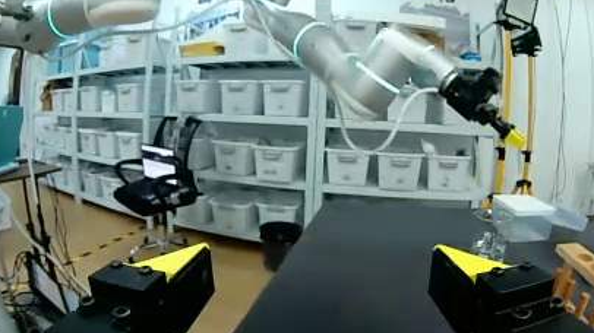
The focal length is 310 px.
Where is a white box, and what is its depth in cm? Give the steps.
Pixel: (283, 95)
Edges: (264, 98), (306, 98)
Size in pixels = 306 - 264 = 42 px
Actual size ≈ 28.4 cm
Depth = focal length × actual size / size in pixels = 310 × 28.4 / 42 = 209.6 cm
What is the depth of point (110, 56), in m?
2.30
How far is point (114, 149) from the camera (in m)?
2.29
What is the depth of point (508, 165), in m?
2.15
